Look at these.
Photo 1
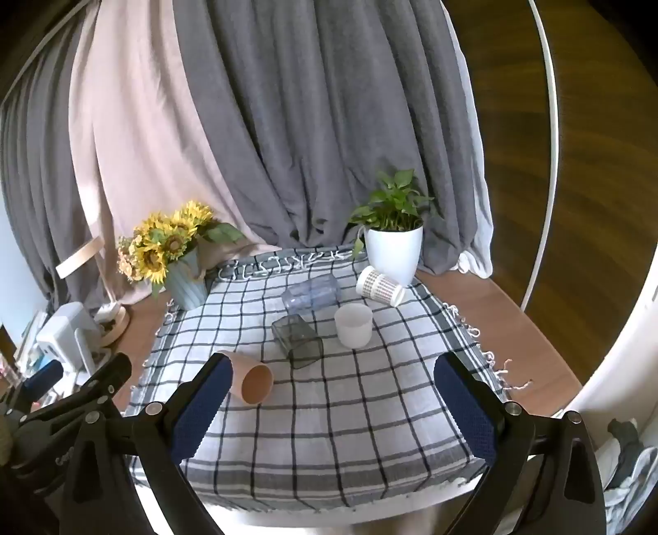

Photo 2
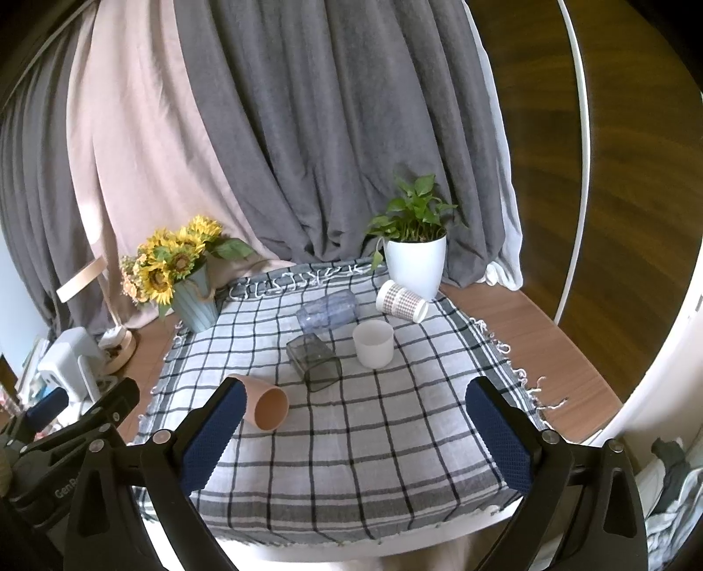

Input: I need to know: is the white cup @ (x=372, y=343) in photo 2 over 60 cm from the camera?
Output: No
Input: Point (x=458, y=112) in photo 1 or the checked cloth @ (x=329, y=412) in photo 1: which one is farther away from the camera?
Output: Point (x=458, y=112) in photo 1
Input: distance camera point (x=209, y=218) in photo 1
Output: 59 cm
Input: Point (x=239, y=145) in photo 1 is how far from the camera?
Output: 53 cm
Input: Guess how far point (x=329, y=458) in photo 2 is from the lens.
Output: 33 cm
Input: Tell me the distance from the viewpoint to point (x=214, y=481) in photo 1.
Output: 25 cm
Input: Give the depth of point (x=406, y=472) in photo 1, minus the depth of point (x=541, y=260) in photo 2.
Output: -24 cm
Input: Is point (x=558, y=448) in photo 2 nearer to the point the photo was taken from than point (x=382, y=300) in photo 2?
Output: Yes
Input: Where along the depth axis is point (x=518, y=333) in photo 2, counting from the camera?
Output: 48 cm
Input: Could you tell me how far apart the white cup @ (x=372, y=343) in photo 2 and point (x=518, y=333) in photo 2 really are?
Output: 31 cm
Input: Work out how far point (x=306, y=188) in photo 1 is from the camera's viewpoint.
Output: 65 cm
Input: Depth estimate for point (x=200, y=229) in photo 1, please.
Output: 59 cm
